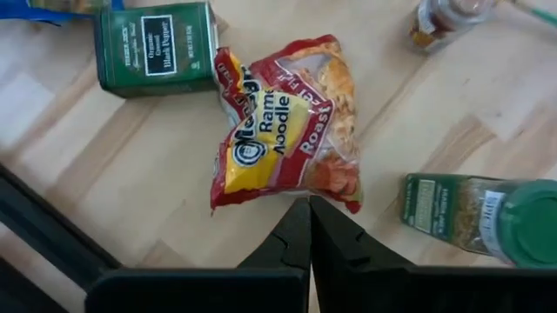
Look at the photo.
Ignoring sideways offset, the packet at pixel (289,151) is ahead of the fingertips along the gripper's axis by 0.077 m.
